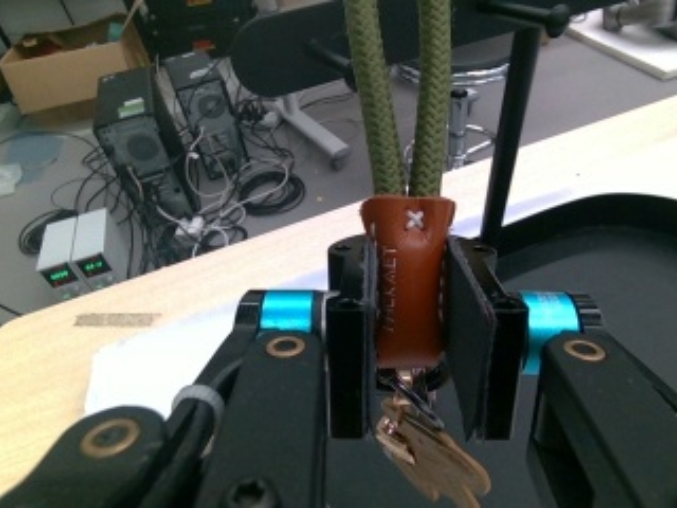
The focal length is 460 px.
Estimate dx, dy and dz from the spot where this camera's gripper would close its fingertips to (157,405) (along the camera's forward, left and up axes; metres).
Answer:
(0.161, 0.121, -0.081)

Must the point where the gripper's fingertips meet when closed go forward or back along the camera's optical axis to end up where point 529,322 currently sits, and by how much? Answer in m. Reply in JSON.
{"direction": "back", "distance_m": 0.037}

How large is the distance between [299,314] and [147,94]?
5.031 feet

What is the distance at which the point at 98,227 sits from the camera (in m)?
1.29

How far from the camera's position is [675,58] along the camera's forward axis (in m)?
1.82

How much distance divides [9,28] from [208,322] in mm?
3028

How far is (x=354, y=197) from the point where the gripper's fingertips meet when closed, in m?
1.44

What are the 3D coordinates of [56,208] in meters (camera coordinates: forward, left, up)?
(1.754, 1.044, 0.168)

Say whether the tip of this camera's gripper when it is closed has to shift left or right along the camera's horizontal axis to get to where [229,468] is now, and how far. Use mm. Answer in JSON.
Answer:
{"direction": "left", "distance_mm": 27}

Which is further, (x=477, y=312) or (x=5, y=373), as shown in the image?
(x=5, y=373)

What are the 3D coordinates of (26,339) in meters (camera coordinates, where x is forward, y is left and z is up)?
(0.345, 0.227, -0.063)

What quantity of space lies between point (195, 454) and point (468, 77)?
1.12m

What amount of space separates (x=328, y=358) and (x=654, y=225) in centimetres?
32.3

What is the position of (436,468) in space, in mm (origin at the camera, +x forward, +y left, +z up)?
(115, -25, -55)

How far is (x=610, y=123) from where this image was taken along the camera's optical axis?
46.8 centimetres

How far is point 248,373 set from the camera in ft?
0.21

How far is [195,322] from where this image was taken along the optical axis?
0.32 metres

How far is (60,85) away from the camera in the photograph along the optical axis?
2.12 metres

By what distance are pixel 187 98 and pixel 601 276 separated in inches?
58.13

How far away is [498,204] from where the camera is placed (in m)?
0.25

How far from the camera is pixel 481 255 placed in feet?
0.30

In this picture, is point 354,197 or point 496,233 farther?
point 354,197

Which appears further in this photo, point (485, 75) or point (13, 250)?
point (13, 250)

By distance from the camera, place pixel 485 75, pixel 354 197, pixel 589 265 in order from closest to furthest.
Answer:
1. pixel 589 265
2. pixel 485 75
3. pixel 354 197

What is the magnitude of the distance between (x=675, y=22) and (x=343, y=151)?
5.242 feet

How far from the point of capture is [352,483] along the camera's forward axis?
8.78 inches

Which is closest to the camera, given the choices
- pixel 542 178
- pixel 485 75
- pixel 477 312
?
pixel 477 312
